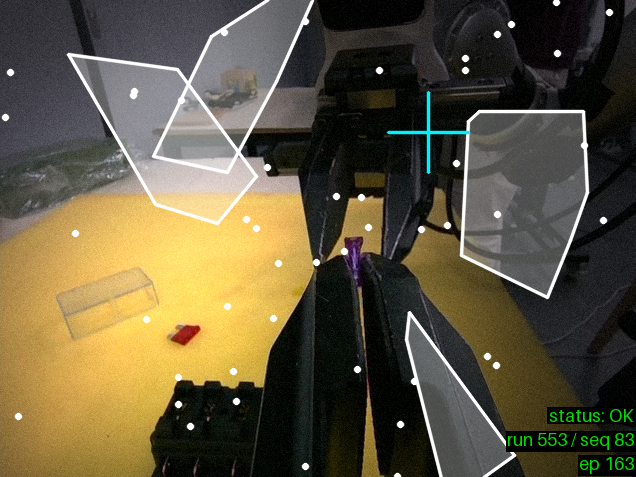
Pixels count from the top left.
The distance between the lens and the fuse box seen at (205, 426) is 18.3 cm.
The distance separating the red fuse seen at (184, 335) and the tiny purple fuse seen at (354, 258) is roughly 22.6 cm.
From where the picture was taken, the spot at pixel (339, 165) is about 15.8 cm away.
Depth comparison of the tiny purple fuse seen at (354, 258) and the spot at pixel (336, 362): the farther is the tiny purple fuse seen at (354, 258).
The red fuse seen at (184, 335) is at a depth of 28.3 cm.
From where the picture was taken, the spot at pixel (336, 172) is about 15.0 cm away.
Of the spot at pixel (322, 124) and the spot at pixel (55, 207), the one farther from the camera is the spot at pixel (55, 207).
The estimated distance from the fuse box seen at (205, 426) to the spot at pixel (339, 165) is 13.6 cm.
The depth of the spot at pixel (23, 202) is 55.7 cm.
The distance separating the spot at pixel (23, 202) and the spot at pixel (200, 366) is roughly 47.2 cm.
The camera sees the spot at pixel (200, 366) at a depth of 25.8 cm.
